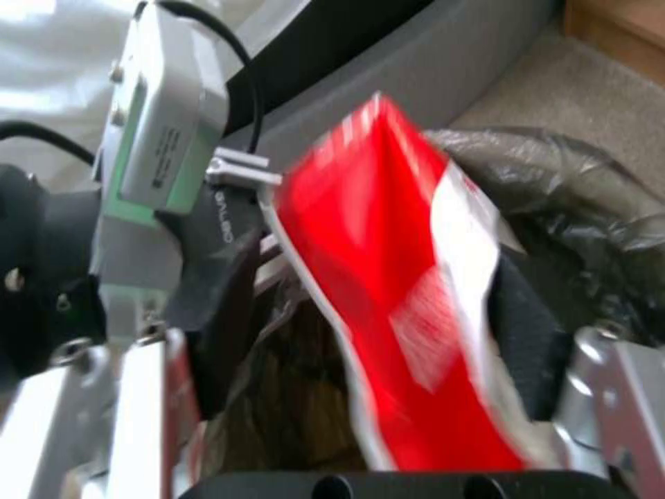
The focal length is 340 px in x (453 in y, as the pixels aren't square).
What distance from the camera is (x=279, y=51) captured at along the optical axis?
518 millimetres

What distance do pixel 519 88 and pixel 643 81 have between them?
0.194 meters

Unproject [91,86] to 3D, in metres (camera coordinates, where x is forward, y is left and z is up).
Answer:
(0.442, 0.319, 0.161)

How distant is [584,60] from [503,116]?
17.9 centimetres

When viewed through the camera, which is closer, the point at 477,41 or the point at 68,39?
the point at 68,39

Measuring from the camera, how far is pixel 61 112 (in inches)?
17.34

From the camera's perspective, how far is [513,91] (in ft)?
2.255

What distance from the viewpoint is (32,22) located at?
1.285 feet

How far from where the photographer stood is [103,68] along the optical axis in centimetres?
43.9

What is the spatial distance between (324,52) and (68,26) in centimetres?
34.1

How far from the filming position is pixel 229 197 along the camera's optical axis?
183mm

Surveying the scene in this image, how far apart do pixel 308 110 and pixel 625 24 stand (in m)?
0.568

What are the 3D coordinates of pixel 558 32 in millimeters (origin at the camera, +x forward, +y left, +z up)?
(711, -484, 347)

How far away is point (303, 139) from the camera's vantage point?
592mm

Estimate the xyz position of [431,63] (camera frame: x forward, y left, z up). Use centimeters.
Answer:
(60.0, -17.8, 24.8)

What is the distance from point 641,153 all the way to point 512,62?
26.9 centimetres

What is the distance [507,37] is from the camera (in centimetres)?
63.9

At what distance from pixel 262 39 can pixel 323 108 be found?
0.130 metres

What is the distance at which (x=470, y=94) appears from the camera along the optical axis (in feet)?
2.206

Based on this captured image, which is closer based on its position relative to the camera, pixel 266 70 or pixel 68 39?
pixel 68 39

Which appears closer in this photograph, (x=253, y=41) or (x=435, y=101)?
(x=253, y=41)
